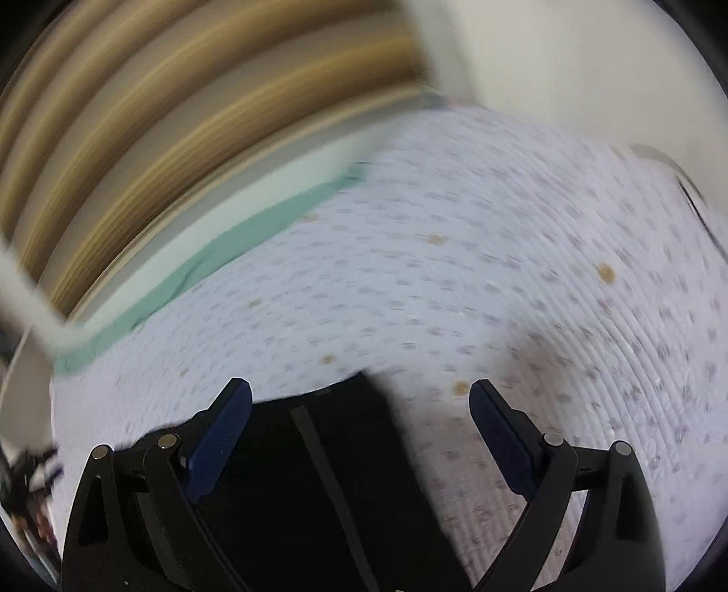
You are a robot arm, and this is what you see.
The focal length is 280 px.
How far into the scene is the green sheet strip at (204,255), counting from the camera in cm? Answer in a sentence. The distance from the camera to the green sheet strip at (204,255) is 64.9 centimetres.
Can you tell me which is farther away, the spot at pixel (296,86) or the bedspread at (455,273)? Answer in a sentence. Of the pair the spot at pixel (296,86) and the bedspread at (455,273), the one farther out is the spot at pixel (296,86).
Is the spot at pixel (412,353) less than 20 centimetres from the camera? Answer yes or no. no
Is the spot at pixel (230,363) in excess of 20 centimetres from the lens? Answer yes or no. yes
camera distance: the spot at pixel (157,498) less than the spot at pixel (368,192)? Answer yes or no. yes
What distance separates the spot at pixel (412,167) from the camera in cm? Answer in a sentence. The spot at pixel (412,167) sits 39.4 centimetres from the camera.
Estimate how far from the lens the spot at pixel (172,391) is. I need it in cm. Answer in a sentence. The spot at pixel (172,391) lies at roughly 47.6 centimetres from the camera.
